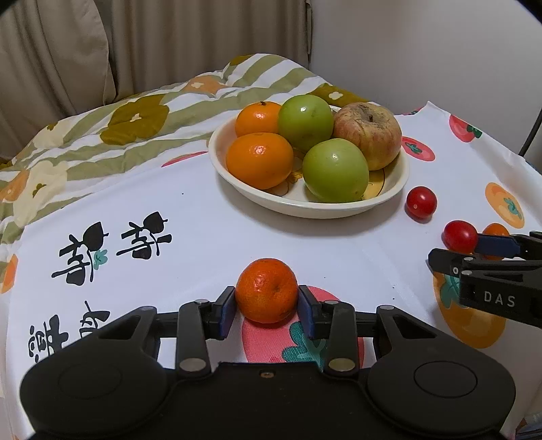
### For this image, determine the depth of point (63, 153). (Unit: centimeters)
61.5 cm

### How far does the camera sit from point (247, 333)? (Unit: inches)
5.9 in

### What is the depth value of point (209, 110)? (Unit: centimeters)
66.9 cm

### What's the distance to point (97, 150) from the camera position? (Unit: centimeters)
62.1 cm

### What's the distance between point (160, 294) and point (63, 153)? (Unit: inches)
32.5 in

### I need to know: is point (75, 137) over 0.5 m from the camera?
yes

